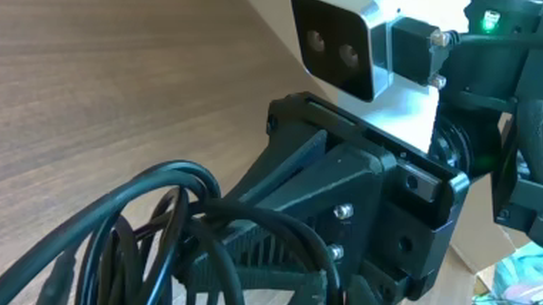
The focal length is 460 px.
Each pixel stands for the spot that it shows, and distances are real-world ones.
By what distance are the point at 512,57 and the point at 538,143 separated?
0.154 feet

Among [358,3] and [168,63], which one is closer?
[358,3]

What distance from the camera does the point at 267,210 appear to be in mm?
159

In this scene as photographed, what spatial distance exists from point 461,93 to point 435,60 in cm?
7.5

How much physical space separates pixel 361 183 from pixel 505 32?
114mm

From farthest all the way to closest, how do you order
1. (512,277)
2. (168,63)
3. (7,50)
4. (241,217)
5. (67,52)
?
(512,277), (168,63), (67,52), (7,50), (241,217)

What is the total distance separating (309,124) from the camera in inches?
8.09

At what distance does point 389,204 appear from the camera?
0.20 metres

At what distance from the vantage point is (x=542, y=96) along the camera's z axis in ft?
0.73

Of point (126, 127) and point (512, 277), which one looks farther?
point (512, 277)

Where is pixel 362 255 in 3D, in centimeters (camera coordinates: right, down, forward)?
(4.0, 4.5, 20.2)

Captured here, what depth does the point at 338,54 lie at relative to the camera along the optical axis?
0.18 metres

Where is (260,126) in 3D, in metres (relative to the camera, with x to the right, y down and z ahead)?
(-0.015, -0.041, 0.722)

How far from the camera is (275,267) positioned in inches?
7.19

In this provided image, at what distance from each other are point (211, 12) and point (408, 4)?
709 millimetres

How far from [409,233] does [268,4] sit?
826mm

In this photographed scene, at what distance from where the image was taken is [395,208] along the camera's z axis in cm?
19.8

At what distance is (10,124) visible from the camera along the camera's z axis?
0.47 metres

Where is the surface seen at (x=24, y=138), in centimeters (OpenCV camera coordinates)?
(-22.9, -1.4, 46.8)

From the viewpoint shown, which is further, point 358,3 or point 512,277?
point 512,277

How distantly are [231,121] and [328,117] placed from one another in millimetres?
486

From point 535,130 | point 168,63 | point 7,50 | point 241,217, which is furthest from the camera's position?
point 168,63

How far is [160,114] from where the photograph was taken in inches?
23.57
